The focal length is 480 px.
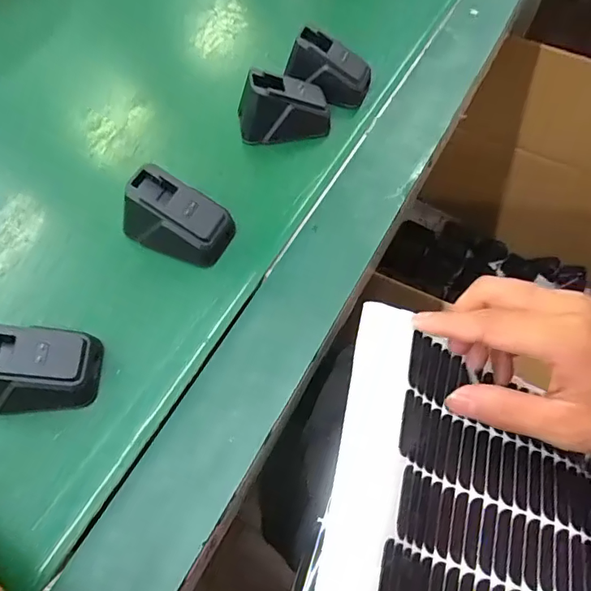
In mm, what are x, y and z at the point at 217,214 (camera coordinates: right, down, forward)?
(-51, -52, 312)

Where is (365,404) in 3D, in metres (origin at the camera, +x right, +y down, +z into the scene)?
(0.040, 0.062, 0.276)

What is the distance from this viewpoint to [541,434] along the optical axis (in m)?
0.25

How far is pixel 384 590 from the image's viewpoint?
230 millimetres

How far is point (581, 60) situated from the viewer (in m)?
0.65

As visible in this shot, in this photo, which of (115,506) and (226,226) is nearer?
(115,506)

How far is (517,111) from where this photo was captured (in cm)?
74.8

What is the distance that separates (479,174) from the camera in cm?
87.6

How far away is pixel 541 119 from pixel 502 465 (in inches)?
25.28

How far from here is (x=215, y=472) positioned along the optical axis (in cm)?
24.7

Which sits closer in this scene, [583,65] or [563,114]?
[583,65]

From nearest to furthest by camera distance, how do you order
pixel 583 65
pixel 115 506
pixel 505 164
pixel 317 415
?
pixel 115 506
pixel 317 415
pixel 583 65
pixel 505 164

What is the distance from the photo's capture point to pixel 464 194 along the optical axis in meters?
0.93

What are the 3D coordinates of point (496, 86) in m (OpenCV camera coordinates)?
(0.302, -0.314, 0.726)

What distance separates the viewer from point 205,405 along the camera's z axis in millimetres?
259

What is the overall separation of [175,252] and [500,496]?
248mm

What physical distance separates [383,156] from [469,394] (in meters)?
0.19

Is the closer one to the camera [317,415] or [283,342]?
[283,342]

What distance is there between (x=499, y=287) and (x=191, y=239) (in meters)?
0.19

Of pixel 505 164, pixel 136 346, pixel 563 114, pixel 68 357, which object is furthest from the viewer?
pixel 505 164

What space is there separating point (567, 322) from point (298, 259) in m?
0.16

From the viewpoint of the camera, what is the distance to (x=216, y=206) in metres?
0.31

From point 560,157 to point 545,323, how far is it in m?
0.66
